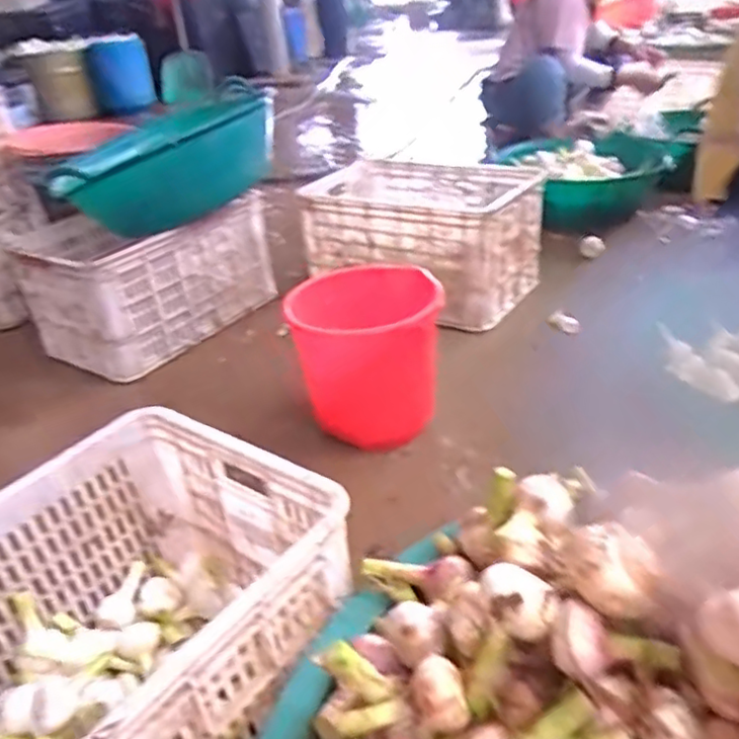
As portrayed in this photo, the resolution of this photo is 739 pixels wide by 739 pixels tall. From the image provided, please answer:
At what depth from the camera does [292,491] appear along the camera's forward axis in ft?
2.390

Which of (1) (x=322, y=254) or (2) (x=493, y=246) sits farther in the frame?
(1) (x=322, y=254)

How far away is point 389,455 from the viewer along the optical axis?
120.0 centimetres

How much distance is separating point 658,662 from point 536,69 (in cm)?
249.2

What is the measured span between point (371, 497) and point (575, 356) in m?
0.635

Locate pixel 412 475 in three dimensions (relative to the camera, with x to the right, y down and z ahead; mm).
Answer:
(76, 187, 1164)

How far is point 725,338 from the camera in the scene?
126.5 cm

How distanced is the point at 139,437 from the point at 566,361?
37.81 inches

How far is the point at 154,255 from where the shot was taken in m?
1.500

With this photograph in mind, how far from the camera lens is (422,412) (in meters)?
1.237

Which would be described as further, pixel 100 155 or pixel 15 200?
pixel 15 200

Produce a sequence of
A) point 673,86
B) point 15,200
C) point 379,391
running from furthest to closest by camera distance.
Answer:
1. point 673,86
2. point 15,200
3. point 379,391

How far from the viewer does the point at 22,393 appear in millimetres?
1711

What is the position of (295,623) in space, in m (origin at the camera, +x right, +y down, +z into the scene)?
(-0.075, 0.256, 0.664)

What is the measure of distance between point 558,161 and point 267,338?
115.9 centimetres

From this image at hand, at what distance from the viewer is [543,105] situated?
2.612 meters

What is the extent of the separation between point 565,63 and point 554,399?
5.415ft

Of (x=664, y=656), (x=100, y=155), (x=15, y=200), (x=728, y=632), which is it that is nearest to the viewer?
(x=728, y=632)

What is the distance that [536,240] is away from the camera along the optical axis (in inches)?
64.68

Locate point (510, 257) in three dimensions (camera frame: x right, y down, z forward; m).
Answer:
(0.337, -0.267, 1.572)

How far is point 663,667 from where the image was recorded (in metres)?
0.426

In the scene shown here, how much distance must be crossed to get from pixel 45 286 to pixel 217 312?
40.5 cm

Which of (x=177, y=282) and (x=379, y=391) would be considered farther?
(x=177, y=282)
